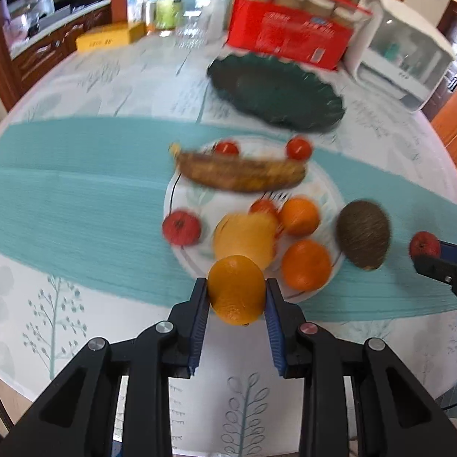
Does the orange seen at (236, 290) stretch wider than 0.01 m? Yes
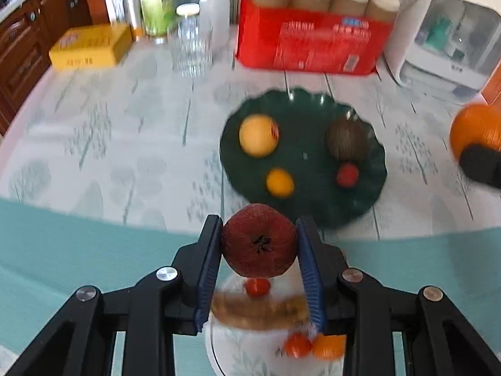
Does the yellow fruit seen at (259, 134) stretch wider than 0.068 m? No
